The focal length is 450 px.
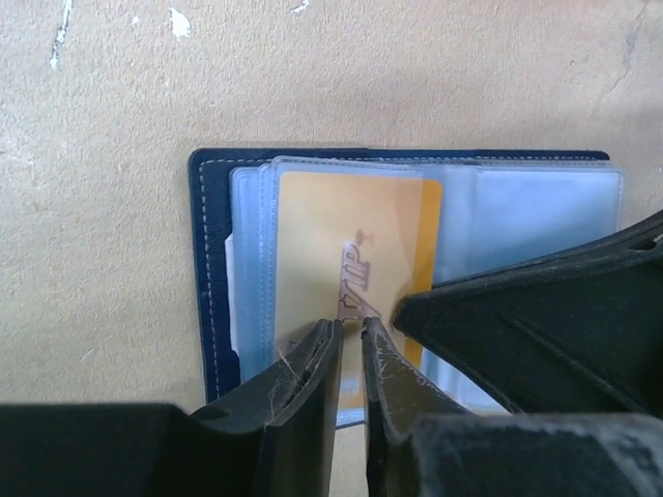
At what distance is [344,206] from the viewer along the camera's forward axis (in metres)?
0.145

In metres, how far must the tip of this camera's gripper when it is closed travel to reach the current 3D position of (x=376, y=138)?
0.066

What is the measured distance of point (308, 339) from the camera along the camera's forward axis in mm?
119

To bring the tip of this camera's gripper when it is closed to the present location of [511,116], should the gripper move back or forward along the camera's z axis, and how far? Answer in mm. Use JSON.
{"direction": "forward", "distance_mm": 25}

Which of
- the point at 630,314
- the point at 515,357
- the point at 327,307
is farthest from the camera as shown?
the point at 327,307

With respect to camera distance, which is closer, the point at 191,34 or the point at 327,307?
the point at 191,34

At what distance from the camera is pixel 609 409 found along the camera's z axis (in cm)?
11.5

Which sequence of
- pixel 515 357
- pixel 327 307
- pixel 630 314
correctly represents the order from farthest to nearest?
pixel 327 307, pixel 515 357, pixel 630 314

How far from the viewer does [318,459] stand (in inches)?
3.80

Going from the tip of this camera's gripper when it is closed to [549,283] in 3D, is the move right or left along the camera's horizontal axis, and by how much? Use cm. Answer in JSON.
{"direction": "right", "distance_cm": 5.7}

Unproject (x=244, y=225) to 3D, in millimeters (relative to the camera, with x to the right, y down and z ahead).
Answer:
(-26, -7, 140)

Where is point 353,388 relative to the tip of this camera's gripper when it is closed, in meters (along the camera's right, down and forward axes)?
(0.002, 0.025, 0.014)

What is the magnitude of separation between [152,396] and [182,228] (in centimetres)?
5.5

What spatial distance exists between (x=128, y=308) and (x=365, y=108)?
99 mm

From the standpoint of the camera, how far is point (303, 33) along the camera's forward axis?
0.462 ft

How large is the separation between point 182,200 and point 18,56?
0.170 ft

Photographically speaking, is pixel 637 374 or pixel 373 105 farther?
pixel 373 105

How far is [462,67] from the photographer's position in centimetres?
16.2

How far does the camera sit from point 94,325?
0.449 feet

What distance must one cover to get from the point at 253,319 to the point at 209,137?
0.058 meters

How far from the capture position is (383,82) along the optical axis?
153 millimetres

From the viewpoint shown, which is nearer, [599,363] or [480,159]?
[599,363]

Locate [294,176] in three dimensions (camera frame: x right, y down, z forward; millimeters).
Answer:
(-11, -22, 140)

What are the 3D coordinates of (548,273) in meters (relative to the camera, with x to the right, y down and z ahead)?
(0.062, 0.007, 0.121)

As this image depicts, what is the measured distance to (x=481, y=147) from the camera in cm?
17.1

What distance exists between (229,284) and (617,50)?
19.2 centimetres

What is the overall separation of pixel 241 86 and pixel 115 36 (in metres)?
0.034
